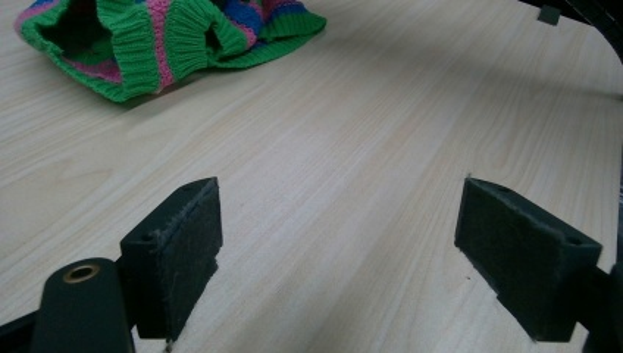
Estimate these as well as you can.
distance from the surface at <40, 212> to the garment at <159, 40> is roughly 107 millimetres
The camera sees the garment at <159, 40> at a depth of 180 millimetres.
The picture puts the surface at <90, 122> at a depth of 184 millimetres.
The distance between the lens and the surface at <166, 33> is 181 millimetres.
